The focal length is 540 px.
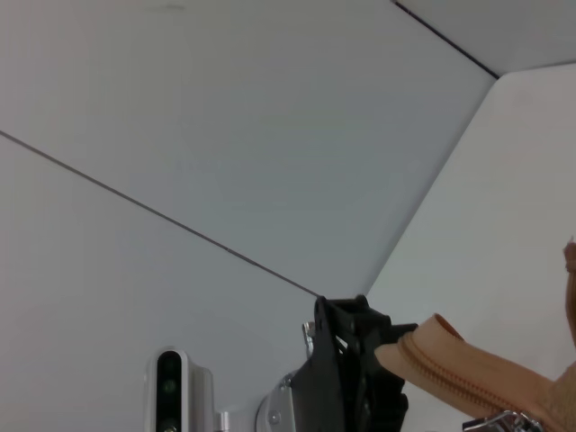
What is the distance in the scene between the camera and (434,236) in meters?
0.703

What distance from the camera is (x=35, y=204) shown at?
686 millimetres

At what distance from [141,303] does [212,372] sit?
5.61 inches

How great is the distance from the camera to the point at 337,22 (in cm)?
74.0

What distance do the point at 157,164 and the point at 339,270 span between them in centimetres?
30.1

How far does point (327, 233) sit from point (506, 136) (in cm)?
27.1

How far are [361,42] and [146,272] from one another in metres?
0.429

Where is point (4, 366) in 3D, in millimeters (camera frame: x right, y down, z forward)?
(-375, 193, 711)

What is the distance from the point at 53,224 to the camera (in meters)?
0.695

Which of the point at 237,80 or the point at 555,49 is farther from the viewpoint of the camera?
the point at 237,80

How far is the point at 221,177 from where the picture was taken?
0.738 meters

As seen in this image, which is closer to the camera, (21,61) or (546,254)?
(546,254)

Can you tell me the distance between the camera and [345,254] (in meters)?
0.801

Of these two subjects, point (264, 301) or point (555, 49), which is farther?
point (264, 301)

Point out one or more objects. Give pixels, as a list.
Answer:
- zipper [449,375]

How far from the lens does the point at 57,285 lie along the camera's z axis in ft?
2.328

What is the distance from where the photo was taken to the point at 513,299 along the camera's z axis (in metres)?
0.528

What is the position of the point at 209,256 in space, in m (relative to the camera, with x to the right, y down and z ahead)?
(-0.117, 0.055, 0.753)
